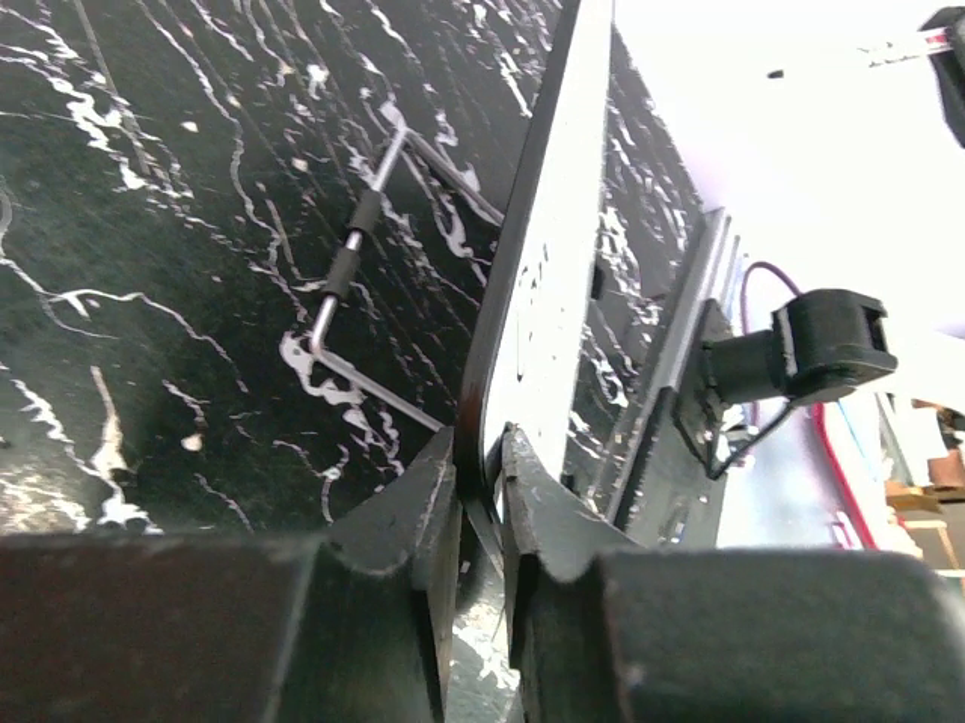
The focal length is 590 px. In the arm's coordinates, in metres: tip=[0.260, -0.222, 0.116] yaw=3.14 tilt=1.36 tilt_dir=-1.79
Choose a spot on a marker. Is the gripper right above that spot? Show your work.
Marker: pixel (923, 44)
Spot straight below the gripper: (270, 496)
Offset right in the image ~ 0.163 m
Offset up in the image ~ 0.194 m
Image right, in the arm's axes = (cos(yaw), sin(yaw)) = (cos(3.14), sin(3.14)) = (-1.000, 0.002)
Image up, in the arm's axes = (-sin(yaw), cos(yaw)) = (-0.002, -1.000)
Move = offset right * image right + offset up * image up = 0.163 * (-1.000, 0.002) + 0.194 * (-0.002, -1.000) = (-0.163, -0.194) m
Target = tip + move = (0.260, -0.222) + (-0.163, -0.194) = (0.097, -0.416) m
Length of the move = sqrt((-0.163)**2 + (-0.194)**2) = 0.253 m
Lined up (within 0.02 m)? 0.253 >= 0.02, so no
